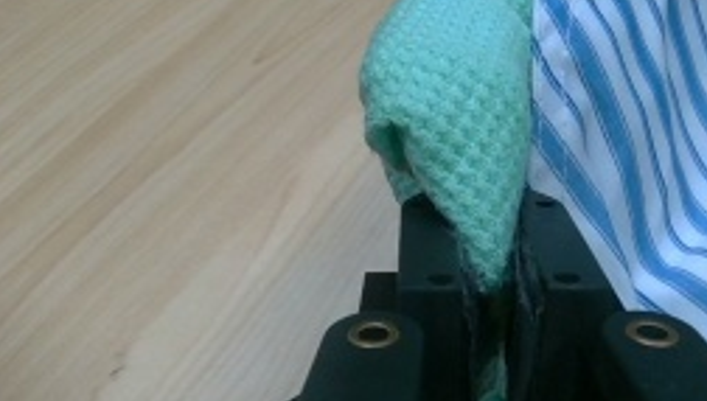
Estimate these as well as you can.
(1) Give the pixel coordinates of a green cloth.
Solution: x=458, y=136
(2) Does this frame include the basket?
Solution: no
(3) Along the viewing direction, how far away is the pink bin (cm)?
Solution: no pink bin visible
